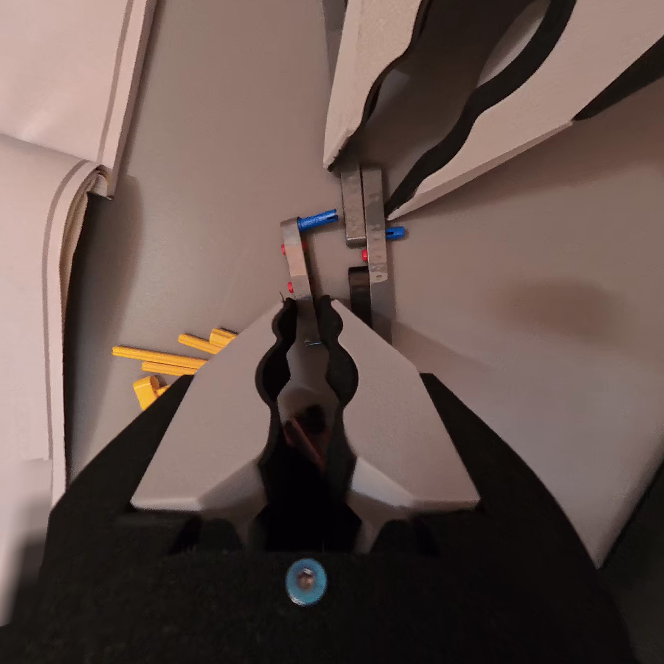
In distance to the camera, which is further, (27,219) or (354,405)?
(27,219)

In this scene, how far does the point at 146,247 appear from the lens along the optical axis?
0.486 ft

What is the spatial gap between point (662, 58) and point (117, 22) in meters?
0.18

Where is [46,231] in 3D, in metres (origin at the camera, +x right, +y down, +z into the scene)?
(-0.106, -0.037, 0.122)

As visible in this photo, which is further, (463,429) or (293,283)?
(293,283)

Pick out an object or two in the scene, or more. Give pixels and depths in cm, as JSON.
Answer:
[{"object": "blue pin", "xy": [317, 221], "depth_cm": 14.1}, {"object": "short grey beam", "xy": [296, 261], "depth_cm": 14.3}]

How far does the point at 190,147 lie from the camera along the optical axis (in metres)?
0.14

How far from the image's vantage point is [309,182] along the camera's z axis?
5.84 inches

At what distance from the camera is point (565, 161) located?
151 millimetres

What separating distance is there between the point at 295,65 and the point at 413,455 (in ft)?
0.51

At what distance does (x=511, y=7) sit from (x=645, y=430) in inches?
7.41

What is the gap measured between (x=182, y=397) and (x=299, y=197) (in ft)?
0.33

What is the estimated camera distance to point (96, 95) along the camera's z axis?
0.14m

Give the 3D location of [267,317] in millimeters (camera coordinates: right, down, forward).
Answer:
(-24, -4, 120)

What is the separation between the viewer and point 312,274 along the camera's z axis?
15.2 centimetres

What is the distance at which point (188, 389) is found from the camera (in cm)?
8.7

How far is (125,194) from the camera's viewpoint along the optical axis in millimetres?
146

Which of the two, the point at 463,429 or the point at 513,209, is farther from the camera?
the point at 513,209
